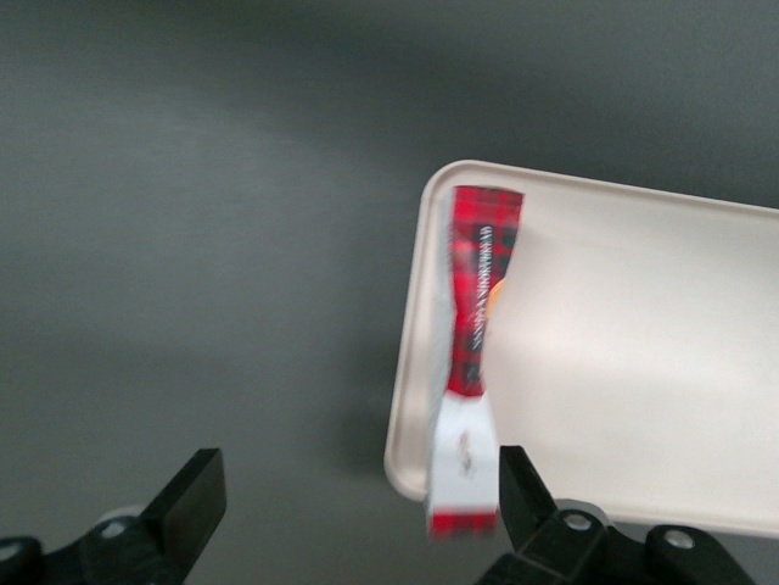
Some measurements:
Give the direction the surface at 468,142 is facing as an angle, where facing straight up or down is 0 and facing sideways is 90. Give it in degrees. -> 0
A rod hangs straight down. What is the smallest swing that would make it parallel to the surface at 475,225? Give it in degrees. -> 78
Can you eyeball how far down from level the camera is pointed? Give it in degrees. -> 85
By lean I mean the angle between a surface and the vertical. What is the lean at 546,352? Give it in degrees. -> 89
